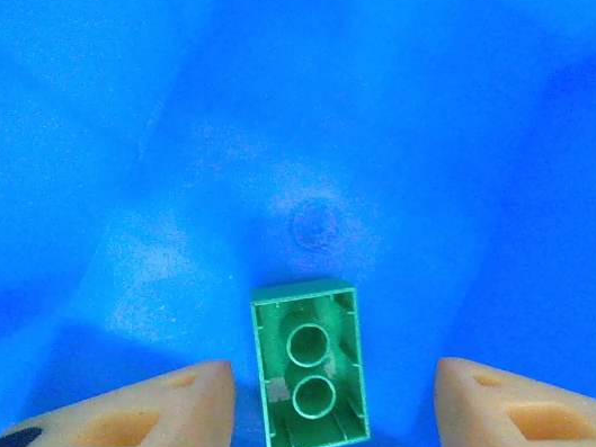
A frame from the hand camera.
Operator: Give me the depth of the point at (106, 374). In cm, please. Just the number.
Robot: 14.3
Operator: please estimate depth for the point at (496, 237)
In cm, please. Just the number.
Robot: 16.0
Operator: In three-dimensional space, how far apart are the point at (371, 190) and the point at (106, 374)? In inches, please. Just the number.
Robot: 4.1
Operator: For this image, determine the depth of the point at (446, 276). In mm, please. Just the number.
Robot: 159
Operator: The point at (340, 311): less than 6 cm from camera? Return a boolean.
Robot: False
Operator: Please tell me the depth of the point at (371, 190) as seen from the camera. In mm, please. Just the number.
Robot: 154
